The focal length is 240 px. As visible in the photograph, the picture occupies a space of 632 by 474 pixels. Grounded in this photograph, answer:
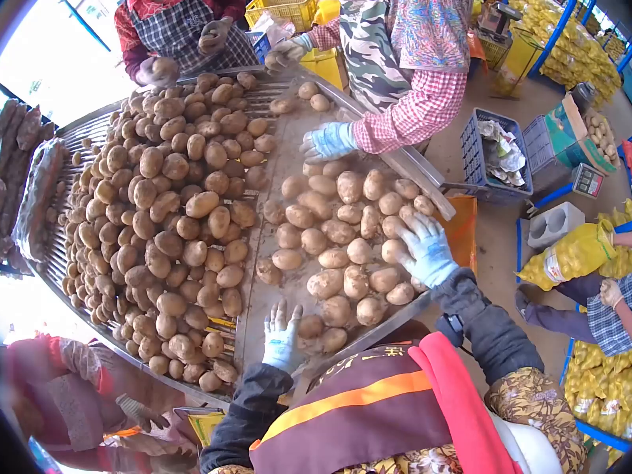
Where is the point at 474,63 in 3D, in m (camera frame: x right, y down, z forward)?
(1.128, -1.264, 1.123)

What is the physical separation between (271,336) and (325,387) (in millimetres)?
204

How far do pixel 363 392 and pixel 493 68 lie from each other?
2.449m

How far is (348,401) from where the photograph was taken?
22.6 cm

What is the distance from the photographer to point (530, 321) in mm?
824

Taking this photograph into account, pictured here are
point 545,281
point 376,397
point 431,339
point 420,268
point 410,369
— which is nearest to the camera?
point 376,397

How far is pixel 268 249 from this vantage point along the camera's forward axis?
57.0 centimetres

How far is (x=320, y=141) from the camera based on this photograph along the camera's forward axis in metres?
0.515

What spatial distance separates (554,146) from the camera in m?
0.669

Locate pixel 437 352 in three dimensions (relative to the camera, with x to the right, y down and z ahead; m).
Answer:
(0.153, 0.149, 0.255)

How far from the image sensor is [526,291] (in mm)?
968

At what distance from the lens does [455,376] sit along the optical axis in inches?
8.05

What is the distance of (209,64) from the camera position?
0.624 m

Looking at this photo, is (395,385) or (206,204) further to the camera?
(206,204)

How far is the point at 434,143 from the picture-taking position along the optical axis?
1.189 meters

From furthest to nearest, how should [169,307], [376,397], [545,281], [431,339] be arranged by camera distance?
1. [545,281]
2. [169,307]
3. [431,339]
4. [376,397]

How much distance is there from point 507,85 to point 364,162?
1798 mm

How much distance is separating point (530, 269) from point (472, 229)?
77.2 centimetres

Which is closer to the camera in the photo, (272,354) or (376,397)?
(376,397)

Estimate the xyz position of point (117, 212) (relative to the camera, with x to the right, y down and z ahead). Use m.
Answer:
(-0.503, -0.061, 0.458)

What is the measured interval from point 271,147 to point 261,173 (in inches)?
3.83

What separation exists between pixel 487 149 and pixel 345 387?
135.9 cm

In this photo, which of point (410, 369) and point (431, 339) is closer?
point (410, 369)
